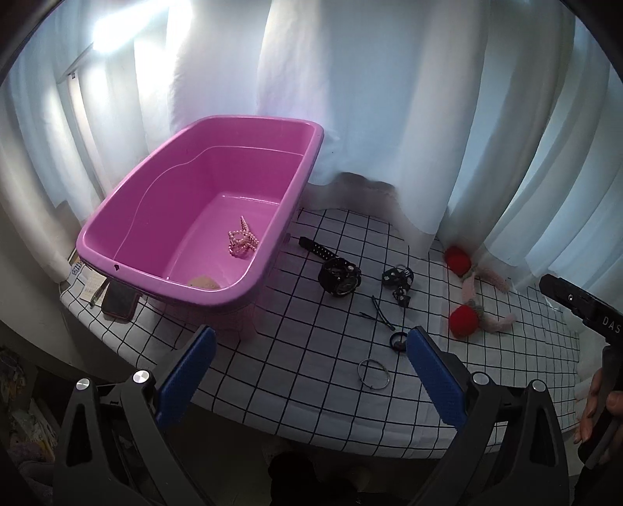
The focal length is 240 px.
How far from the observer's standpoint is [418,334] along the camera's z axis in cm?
9.7

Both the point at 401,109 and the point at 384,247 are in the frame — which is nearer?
the point at 401,109

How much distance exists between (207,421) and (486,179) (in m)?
1.241

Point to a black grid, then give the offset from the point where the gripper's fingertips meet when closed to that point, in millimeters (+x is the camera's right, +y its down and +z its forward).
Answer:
(312, 350), offset (0, 97, 201)

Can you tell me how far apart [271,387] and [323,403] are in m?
0.075

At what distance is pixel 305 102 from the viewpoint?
33.6 centimetres

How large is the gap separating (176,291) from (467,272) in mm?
488

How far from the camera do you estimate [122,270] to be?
0.547 feet

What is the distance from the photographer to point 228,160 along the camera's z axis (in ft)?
1.453

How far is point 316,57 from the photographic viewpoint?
254 millimetres

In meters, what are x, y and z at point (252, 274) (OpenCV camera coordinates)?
(-0.046, 0.011, 0.178)

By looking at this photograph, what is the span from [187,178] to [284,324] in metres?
0.317

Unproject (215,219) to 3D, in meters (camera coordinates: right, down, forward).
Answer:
(-0.199, -0.085, 0.462)

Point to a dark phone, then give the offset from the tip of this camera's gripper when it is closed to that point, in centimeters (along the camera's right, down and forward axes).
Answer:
[119, 304], offset (-34.2, 4.2, 18.7)

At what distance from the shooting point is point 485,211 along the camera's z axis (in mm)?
352

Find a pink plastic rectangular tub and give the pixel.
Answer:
(117, 249)

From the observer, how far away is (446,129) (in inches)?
10.12

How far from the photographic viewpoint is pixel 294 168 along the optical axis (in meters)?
0.436

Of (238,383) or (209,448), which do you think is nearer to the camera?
(238,383)

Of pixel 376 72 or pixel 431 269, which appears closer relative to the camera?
pixel 376 72
